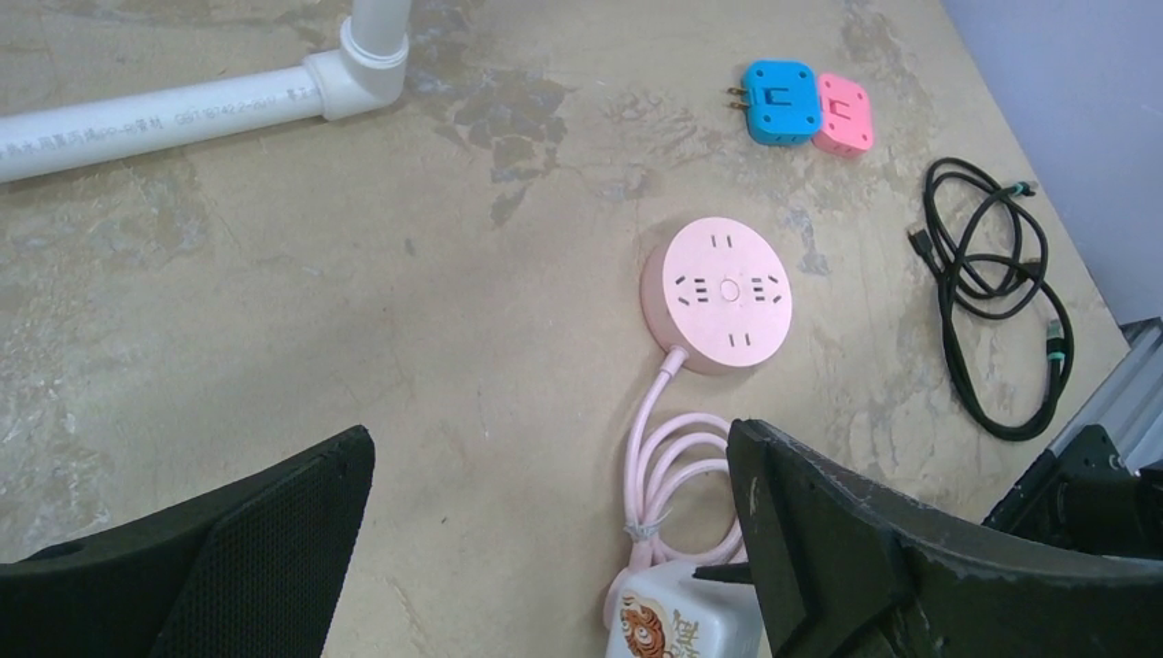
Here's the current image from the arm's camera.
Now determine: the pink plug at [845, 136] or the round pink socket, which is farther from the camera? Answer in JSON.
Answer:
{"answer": "pink plug"}
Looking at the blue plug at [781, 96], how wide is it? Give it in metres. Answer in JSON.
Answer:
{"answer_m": 0.063}
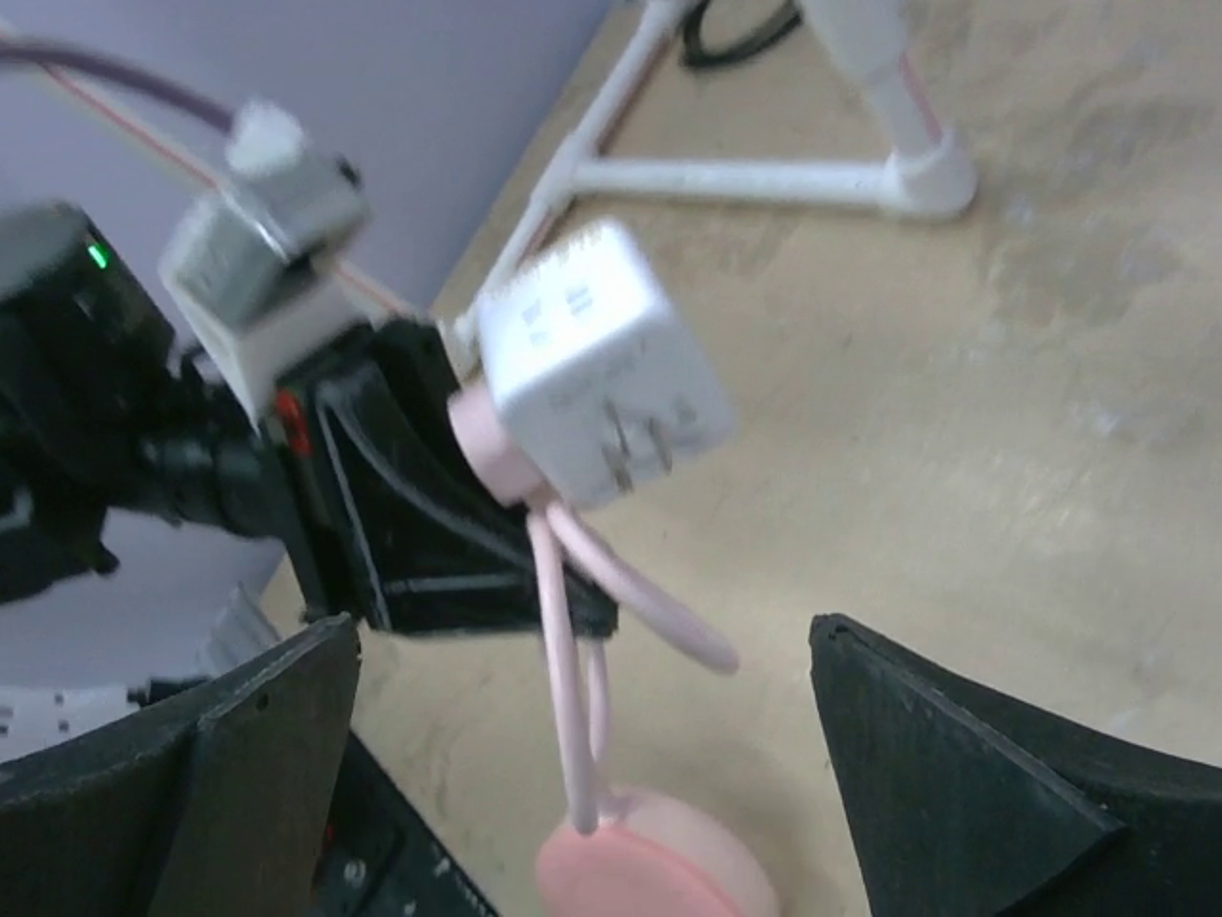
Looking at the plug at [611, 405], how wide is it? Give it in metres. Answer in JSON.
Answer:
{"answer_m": 0.054}
